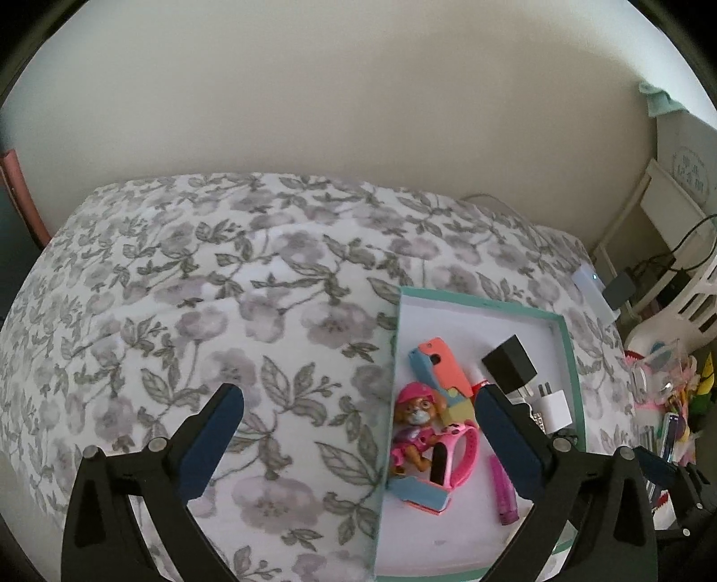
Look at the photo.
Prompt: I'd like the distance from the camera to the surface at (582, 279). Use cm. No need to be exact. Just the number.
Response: 36

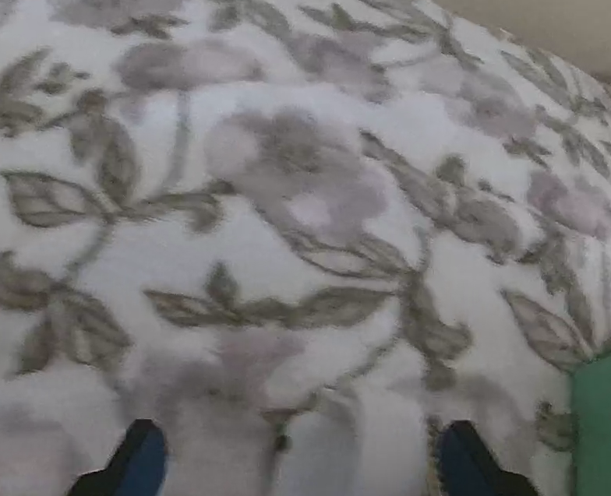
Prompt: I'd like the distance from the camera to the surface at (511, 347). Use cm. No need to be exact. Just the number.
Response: 18

